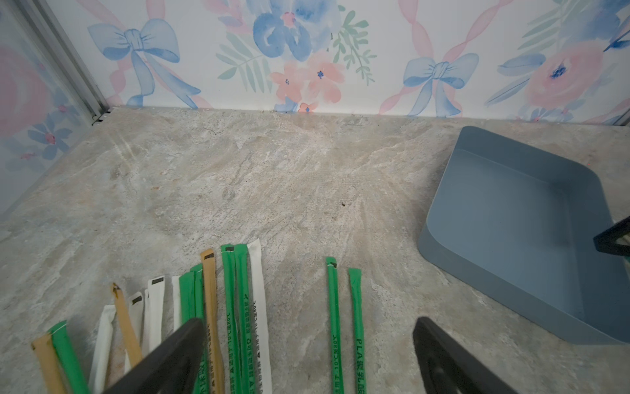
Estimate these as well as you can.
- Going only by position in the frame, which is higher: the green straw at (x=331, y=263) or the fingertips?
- The green straw at (x=331, y=263).
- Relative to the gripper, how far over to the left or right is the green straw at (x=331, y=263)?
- Right 22 mm.
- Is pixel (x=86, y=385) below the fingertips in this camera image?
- Yes.
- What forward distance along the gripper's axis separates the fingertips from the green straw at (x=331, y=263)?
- 127 mm.
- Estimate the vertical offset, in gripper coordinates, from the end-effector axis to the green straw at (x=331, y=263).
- Down 82 mm.
